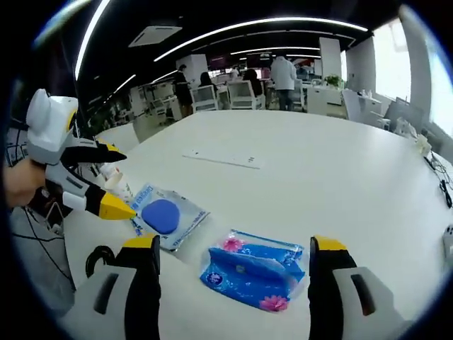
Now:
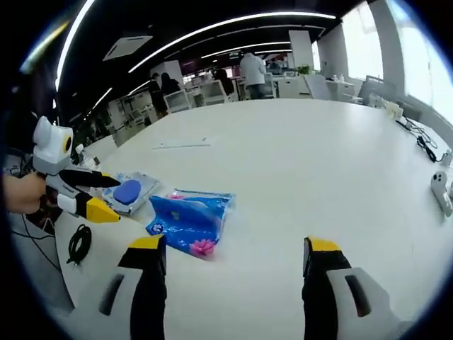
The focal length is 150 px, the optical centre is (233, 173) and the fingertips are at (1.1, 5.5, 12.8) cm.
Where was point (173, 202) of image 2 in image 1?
[239, 256]
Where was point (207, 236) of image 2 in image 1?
[277, 292]
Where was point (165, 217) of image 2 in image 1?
[224, 268]
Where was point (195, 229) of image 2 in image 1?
[262, 283]
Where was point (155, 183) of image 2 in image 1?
[201, 215]
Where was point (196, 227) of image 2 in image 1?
[264, 282]
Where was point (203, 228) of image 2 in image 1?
[272, 284]
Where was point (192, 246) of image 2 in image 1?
[263, 302]
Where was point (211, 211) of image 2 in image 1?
[289, 272]
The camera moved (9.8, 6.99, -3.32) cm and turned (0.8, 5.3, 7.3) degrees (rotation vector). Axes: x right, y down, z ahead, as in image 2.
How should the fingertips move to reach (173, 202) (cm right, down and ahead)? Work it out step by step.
Match in image 1: (239, 256)
Lens distortion: too large to triangulate
Depth ≈ 20.6 cm
Right of the camera ≈ -8.8 cm
Down from the camera ≈ 4.3 cm
From the fingertips = (right, down, depth) - fingertips = (-8.8, 4.3, 20.6) - (1.1, 5.5, 12.8) = (-9.9, -1.2, 7.8) cm
Would the fingertips close on that exact spot? no
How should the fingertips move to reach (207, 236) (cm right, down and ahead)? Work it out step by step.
Match in image 1: (277, 292)
Lens distortion: too large to triangulate
Depth ≈ 18.3 cm
Right of the camera ≈ -3.4 cm
Down from the camera ≈ 8.3 cm
From the fingertips = (right, down, depth) - fingertips = (-3.4, 8.3, 18.3) - (1.1, 5.5, 12.8) = (-4.5, 2.8, 5.5) cm
Would the fingertips close on that exact spot? no
